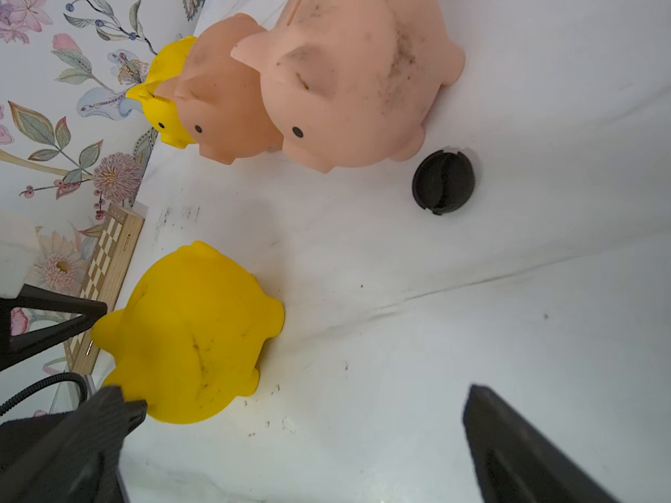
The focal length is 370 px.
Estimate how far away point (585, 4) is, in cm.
18.4
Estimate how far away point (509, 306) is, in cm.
17.1
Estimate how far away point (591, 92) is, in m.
0.171
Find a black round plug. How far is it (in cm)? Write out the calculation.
Pixel: (442, 180)
Edge pixels: (443, 150), (443, 214)
Size in the image = 214 − 150 = 64 px
Actual size ≈ 3.6 cm
Distance from the camera = focal length × actual size ÷ size in the image = 370 × 3.6 ÷ 64 = 20.8 cm
